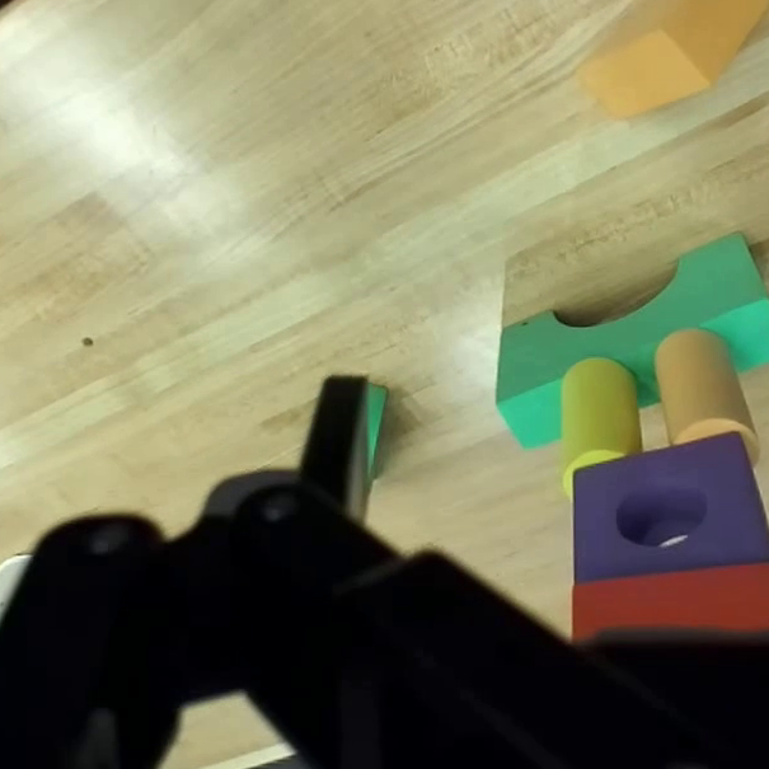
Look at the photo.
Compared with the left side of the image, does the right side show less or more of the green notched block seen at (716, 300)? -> More
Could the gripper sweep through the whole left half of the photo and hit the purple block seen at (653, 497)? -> No
